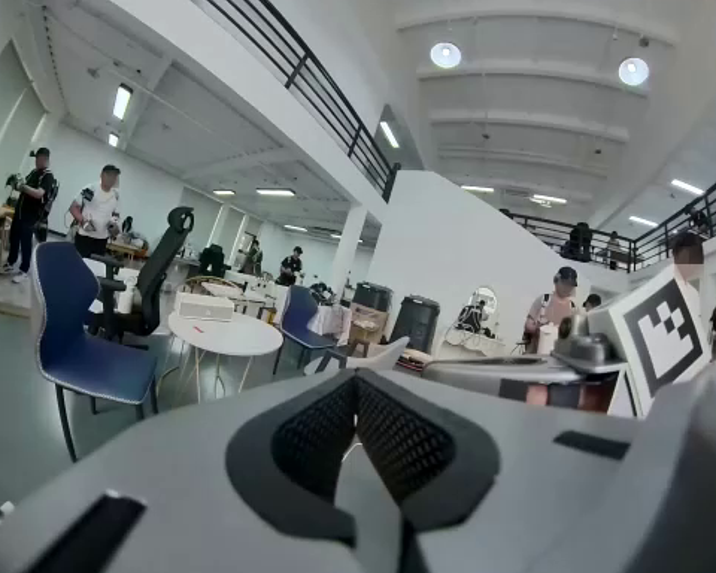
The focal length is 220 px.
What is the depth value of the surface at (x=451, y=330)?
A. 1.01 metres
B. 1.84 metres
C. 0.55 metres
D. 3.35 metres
D.
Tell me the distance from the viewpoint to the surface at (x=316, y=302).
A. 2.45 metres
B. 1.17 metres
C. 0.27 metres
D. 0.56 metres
A.
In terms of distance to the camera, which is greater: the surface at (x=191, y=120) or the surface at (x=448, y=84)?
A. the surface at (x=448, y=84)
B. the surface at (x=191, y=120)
A.
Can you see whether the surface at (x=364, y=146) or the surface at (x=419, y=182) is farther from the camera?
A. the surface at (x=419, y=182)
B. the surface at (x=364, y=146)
A.
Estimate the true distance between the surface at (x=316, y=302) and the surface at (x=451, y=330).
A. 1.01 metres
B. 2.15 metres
B.
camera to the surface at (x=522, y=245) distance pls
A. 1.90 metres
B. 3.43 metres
B.
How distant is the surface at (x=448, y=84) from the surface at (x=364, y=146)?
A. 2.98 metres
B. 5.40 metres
A.
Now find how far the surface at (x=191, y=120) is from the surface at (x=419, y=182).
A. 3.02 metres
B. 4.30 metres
B.
